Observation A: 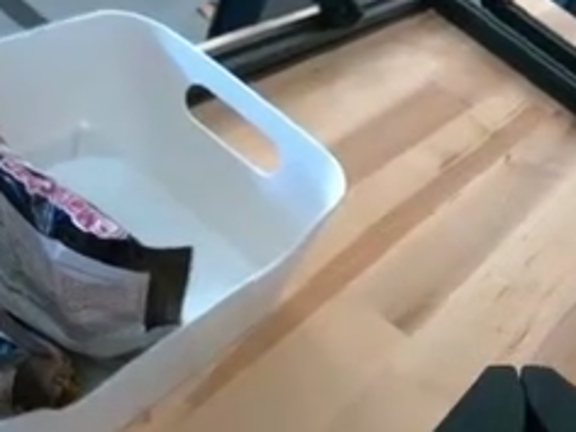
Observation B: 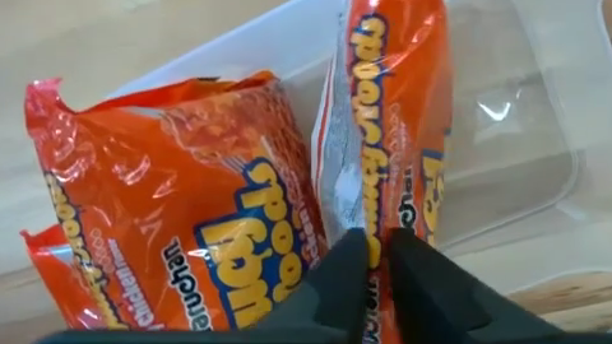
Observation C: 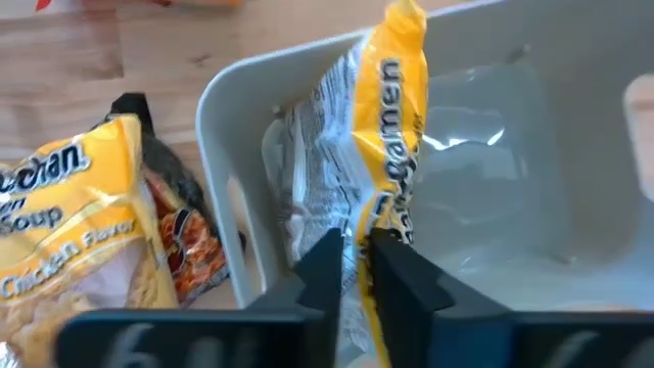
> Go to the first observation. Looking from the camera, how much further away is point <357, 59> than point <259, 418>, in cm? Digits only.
24
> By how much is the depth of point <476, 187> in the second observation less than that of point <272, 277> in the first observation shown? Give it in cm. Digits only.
13
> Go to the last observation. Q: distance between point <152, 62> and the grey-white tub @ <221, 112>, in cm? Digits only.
11
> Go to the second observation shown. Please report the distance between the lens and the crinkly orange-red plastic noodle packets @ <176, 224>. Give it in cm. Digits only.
13
